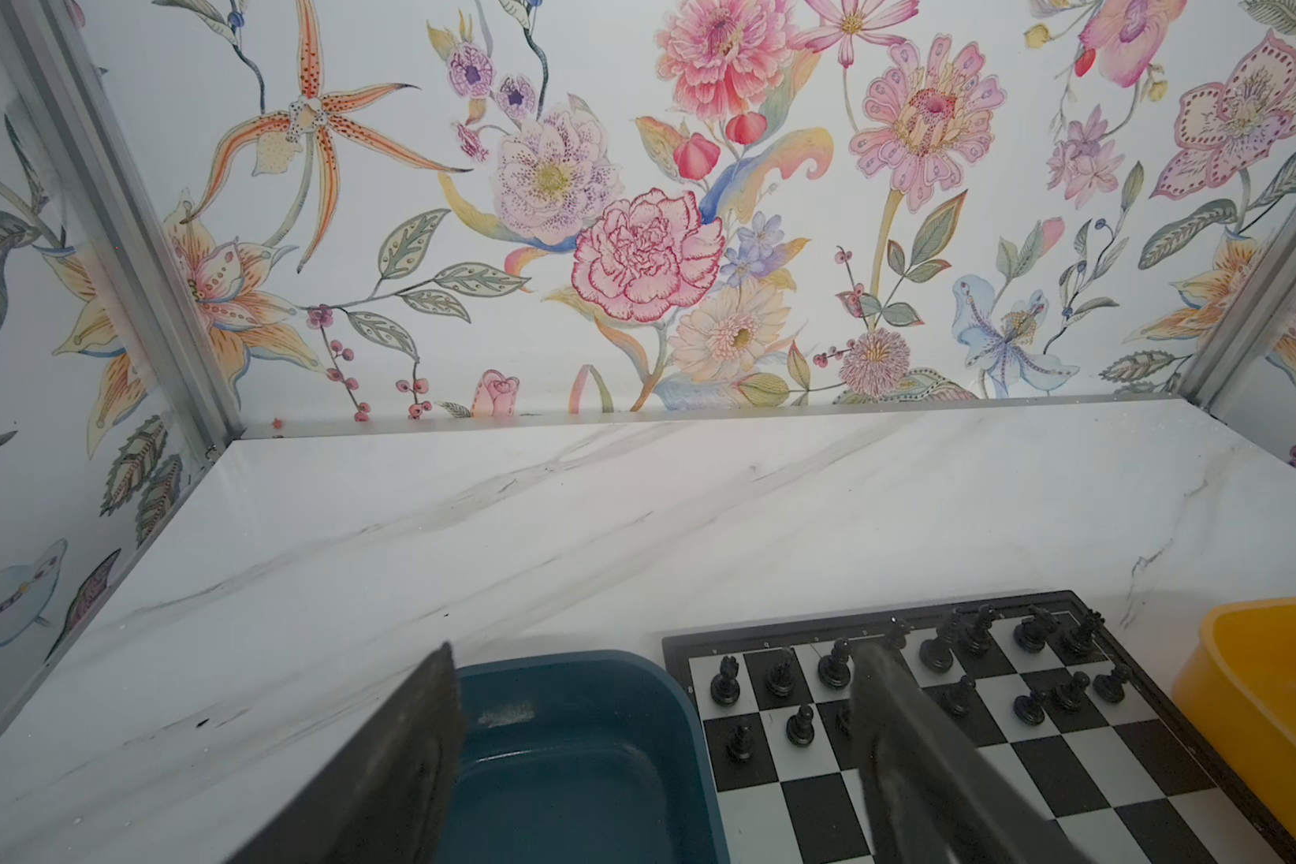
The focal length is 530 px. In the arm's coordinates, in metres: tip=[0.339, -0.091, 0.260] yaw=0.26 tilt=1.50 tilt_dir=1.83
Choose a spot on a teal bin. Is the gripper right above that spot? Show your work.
Teal bin: pixel (579, 736)
Going straight down, the gripper lands: below the image
Error right in the image ~ -0.029 m
Error up in the image ~ 0.113 m
Image right, in the arm's axes = (cos(yaw), sin(yaw)) = (cos(0.26), sin(0.26)) = (0.966, 0.257)
Image up, in the arm's axes = (-sin(yaw), cos(yaw)) = (-0.257, 0.966)
Move = error right * image right + error up * image up = -0.029 * (0.966, 0.257) + 0.113 * (-0.257, 0.966) = (-0.057, 0.102) m
Goal = tip + move = (0.339, -0.091) + (-0.057, 0.102) = (0.282, 0.011) m
Distance to move = sqrt((-0.057)**2 + 0.102**2) = 0.117 m
Lined up (within 0.02 m)? 0.117 >= 0.02, so no
